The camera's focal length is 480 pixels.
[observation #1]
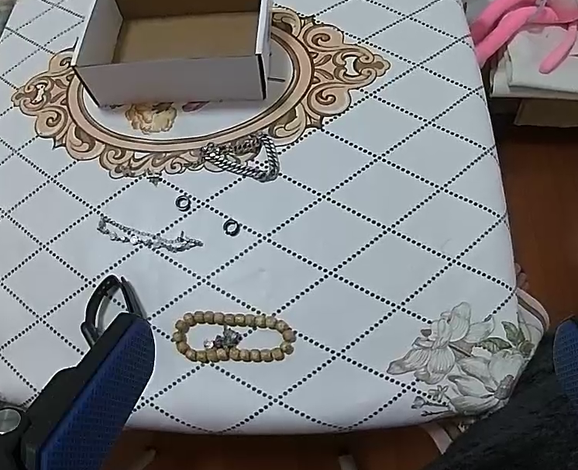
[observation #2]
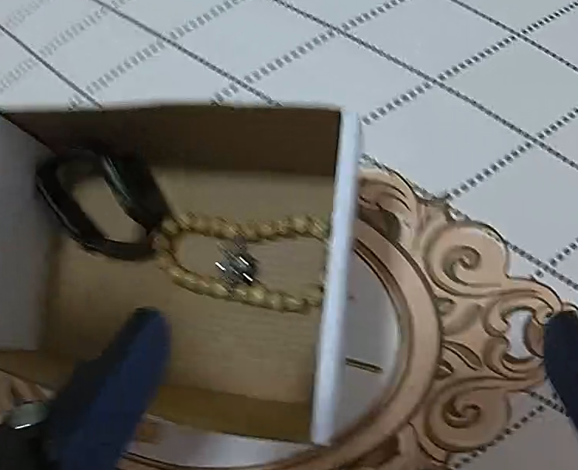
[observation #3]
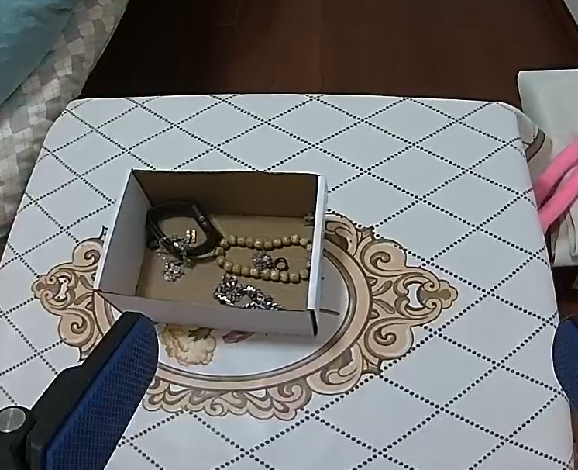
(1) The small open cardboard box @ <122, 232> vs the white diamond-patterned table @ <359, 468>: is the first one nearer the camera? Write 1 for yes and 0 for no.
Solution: 0
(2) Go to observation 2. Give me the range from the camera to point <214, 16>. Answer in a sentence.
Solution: It's roughly 270 millimeters from the lens.
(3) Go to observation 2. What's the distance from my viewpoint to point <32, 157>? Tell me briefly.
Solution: About 232 millimeters from the camera.
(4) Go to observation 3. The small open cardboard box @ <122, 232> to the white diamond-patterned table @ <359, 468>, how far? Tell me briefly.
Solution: Around 279 millimeters.
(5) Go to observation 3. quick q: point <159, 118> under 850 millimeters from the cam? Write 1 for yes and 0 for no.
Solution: 1
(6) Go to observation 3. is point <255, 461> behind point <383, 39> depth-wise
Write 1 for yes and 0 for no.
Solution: 0
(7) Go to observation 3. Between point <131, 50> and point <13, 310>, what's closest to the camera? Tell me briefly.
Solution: Point <13, 310>, by the look of it.
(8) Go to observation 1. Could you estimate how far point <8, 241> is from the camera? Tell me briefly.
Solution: 416 millimeters or so.
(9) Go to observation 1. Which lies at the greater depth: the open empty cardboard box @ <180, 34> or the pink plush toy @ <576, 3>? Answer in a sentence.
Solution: The pink plush toy is the farther one.
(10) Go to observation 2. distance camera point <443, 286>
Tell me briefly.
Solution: 218 millimeters, roughly.
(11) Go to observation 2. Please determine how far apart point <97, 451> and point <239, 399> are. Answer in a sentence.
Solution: I'd say 135 millimeters.
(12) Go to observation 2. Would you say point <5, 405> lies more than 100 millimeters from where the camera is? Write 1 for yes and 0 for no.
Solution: 1
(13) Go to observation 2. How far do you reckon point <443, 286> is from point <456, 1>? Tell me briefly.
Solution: 167 millimeters or so.
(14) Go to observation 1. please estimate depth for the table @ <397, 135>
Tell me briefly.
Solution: Looks like 428 millimeters.
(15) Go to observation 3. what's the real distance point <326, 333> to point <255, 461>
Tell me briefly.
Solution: Roughly 126 millimeters.
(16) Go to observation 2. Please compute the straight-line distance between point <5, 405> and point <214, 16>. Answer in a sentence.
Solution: That's roughly 273 millimeters.
